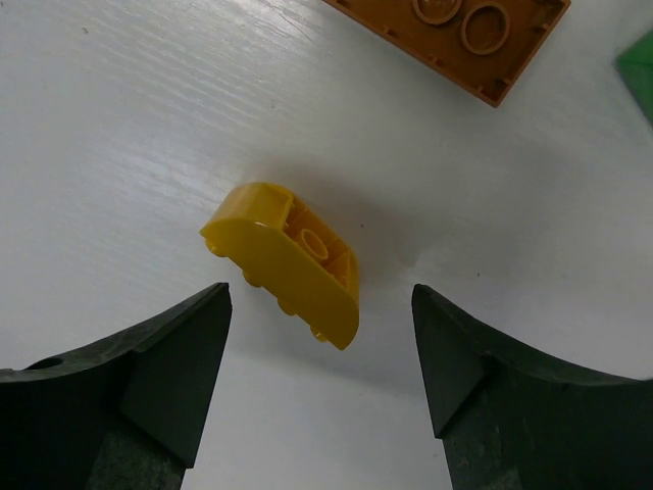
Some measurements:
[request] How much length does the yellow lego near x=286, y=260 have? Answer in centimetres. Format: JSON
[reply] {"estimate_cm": 5.7}
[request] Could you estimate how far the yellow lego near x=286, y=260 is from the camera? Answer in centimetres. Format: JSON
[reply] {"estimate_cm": 12.3}
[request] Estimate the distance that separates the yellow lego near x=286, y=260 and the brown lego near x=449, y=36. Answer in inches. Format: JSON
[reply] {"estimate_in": 3.2}
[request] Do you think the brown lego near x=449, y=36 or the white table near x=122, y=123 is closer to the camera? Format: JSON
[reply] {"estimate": "brown lego"}
